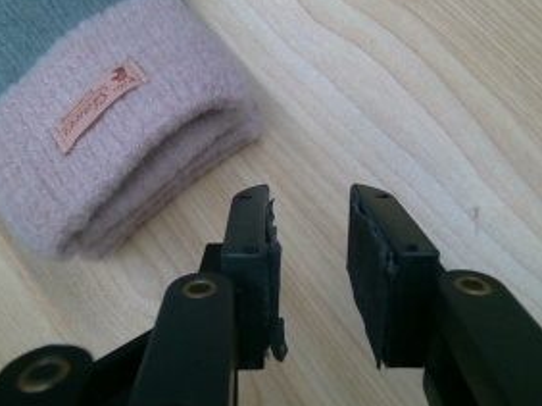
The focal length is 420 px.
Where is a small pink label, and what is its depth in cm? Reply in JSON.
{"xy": [125, 77], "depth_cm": 12.1}
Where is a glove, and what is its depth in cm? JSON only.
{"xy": [52, 60], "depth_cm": 13.1}
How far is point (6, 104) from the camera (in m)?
0.131
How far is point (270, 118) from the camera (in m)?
0.157
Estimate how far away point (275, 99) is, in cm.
15.9
